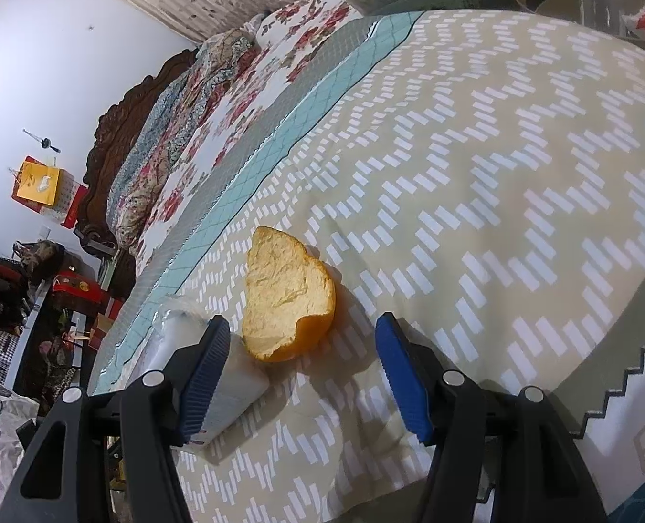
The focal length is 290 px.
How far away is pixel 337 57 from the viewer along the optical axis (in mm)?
320

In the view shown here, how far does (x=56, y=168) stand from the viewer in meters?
1.45

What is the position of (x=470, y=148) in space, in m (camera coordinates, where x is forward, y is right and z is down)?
(0.131, 0.078, -0.057)

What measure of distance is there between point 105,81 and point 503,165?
2.58m

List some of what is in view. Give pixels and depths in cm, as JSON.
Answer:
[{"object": "plastic packet", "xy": [230, 375], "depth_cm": 13.8}, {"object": "orange peel", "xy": [288, 294], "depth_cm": 14.7}]

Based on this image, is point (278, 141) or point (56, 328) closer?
point (278, 141)

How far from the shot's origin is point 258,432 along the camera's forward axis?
14.5cm

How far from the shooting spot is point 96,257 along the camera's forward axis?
1890 mm

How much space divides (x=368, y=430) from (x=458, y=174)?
0.12m

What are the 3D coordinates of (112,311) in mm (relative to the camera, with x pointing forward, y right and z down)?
(1680, -1470, 367)

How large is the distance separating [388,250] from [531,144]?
0.301 feet

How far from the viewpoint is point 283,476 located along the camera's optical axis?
0.12 m

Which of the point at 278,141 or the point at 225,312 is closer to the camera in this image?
the point at 225,312

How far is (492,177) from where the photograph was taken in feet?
0.39

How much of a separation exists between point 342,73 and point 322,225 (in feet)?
0.70

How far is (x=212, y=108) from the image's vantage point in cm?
121.7

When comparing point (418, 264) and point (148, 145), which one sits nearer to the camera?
point (418, 264)

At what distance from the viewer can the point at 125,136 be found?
1.71 metres
